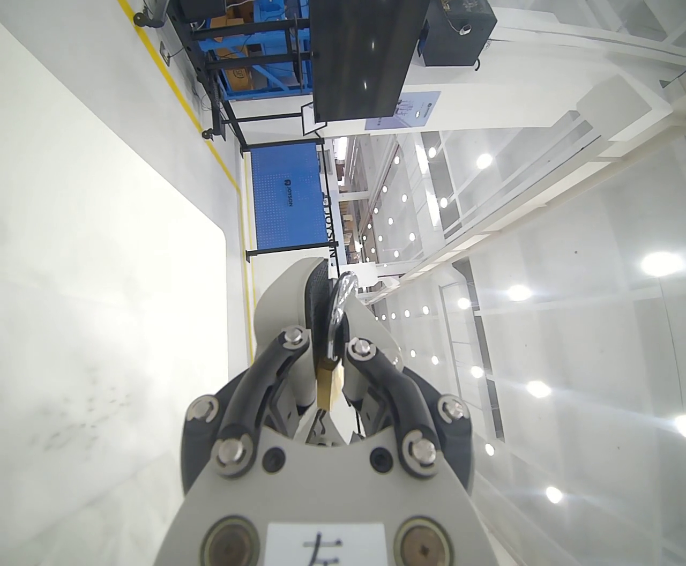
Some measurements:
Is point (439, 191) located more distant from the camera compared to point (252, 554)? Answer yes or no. Yes.
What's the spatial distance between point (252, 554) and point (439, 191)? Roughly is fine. 7.2 meters.
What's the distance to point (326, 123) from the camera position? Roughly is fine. 2.7 meters.
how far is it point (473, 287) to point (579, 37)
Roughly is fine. 4.6 meters.
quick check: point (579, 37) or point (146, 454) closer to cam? Point (146, 454).
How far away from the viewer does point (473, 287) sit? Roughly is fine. 6.1 meters.
